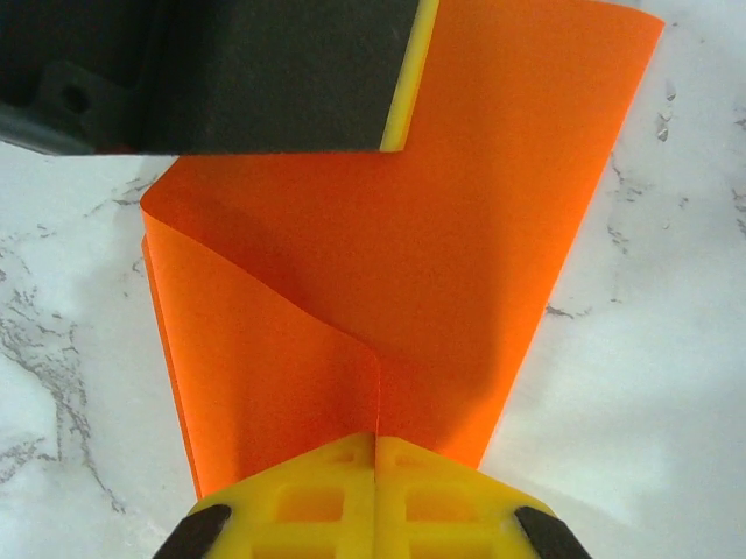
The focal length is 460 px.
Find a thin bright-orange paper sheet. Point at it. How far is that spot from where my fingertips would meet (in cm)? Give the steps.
Where the fingertips would meet: at (375, 460), depth ≈ 9.3 cm
Thin bright-orange paper sheet: at (340, 296), depth ≈ 10.5 cm
Ahead = object depth − fingertip depth = 10.5 − 9.3 = 1.2 cm
Right of the fingertips ≈ -0.8 cm
Down from the fingertips ≈ -3.3 cm
Total distance = √(ahead² + right² + down²) = √(1.2² + (-0.8)² + (-3.3)²) = 3.6 cm
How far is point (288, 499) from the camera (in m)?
0.071
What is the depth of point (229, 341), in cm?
10.6
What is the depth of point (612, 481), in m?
0.092
